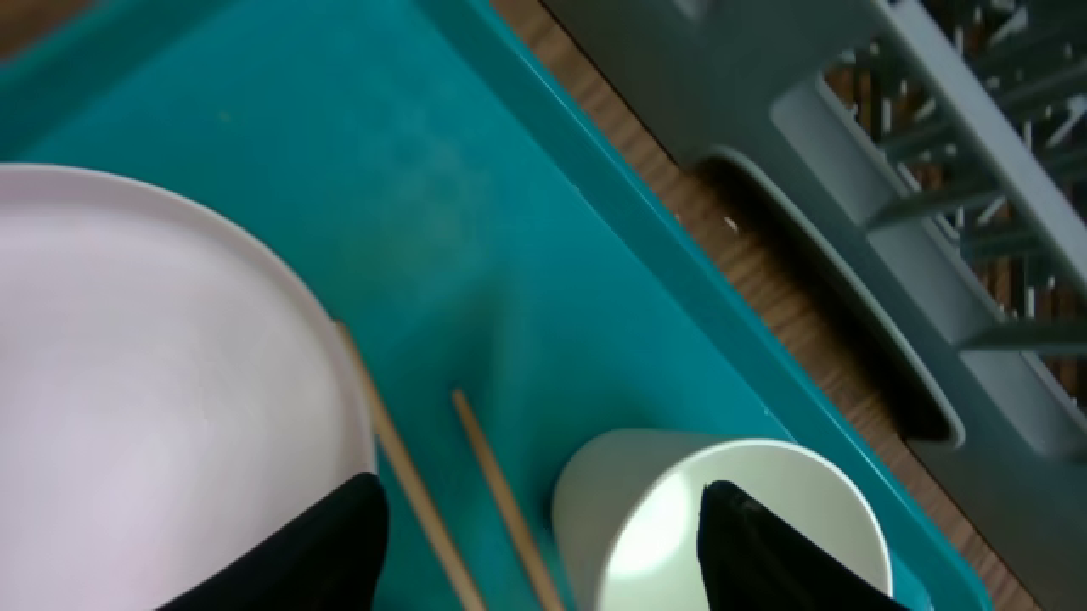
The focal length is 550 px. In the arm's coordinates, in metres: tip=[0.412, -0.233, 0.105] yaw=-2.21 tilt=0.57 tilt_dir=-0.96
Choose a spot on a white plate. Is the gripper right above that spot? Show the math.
White plate: pixel (187, 421)
Spot straight below the gripper: (483, 422)
Offset right in the picture: about -0.095 m
Offset up in the picture: about 0.002 m
Picture right, in the arm's axes = (cos(yaw), sin(yaw)) = (cos(-2.21), sin(-2.21)) = (-0.597, -0.803)
Picture up, in the arm's axes = (-sin(yaw), cos(yaw)) = (0.803, -0.597)
Move = offset right * picture right + offset up * picture up = -0.095 * (-0.597, -0.803) + 0.002 * (0.803, -0.597) = (0.058, 0.075) m
Goal = tip + move = (0.412, -0.233) + (0.058, 0.075) = (0.470, -0.158) m
Length of the move = sqrt(0.058^2 + 0.075^2) = 0.095 m
Lined up (within 0.02 m)? 0.095 >= 0.02, so no
